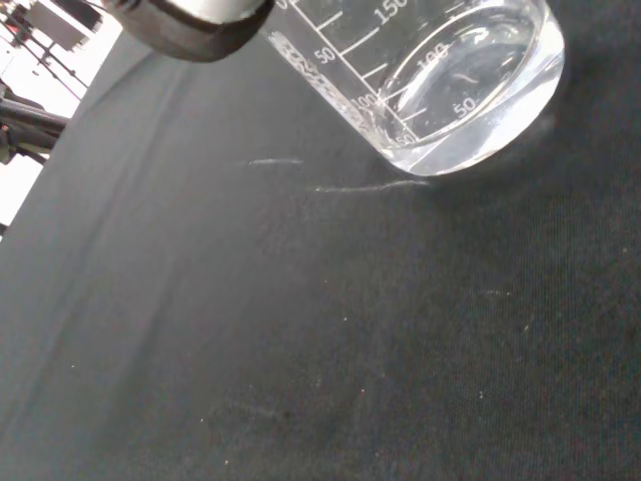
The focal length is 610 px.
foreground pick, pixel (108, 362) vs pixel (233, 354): Pixel (233, 354)
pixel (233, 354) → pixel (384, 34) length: 11.6 cm
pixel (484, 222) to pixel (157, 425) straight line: 13.7 cm
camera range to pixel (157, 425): 22.1 cm
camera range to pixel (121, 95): 54.3 cm
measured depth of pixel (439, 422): 14.1 cm
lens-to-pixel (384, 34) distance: 16.0 cm
